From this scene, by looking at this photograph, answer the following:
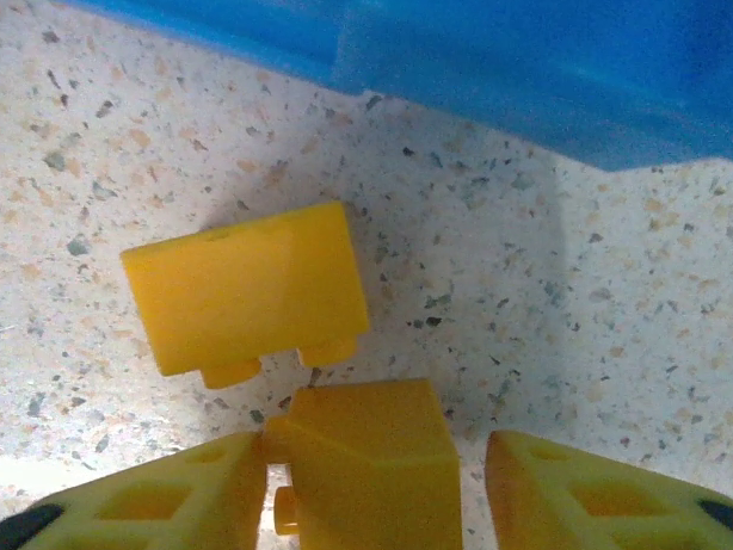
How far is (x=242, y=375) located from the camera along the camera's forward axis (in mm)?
73

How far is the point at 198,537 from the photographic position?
0.059 meters

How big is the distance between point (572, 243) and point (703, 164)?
1.22 inches

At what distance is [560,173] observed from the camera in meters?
0.094

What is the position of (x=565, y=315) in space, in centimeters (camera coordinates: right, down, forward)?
(4.2, 0.9, 9.9)

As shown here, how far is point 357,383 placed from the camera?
10.0 centimetres

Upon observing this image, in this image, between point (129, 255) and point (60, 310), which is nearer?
point (129, 255)

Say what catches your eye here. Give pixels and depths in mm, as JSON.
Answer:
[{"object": "yellow brick", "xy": [367, 480], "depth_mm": 71}]

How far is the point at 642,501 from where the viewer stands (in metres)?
0.066

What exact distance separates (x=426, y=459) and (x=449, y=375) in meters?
0.033

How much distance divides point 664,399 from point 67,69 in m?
0.141

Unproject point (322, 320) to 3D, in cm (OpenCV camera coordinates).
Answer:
(-0.6, 0.7, 6.7)

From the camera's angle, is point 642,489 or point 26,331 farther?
point 26,331

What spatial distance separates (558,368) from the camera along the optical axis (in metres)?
0.101

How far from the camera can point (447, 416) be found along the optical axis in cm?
10.2

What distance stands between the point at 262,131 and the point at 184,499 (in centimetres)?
6.6

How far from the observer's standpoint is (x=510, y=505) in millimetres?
79

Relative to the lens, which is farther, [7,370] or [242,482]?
[7,370]
